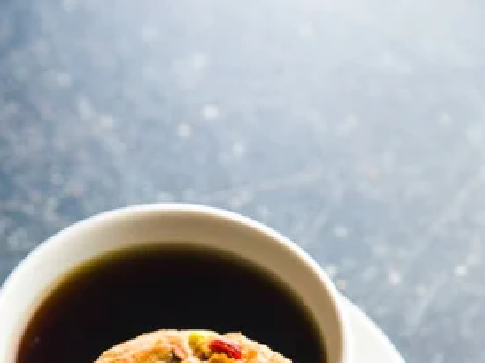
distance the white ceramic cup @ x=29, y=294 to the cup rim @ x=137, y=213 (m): 0.03
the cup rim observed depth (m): 0.43
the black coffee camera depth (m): 0.44
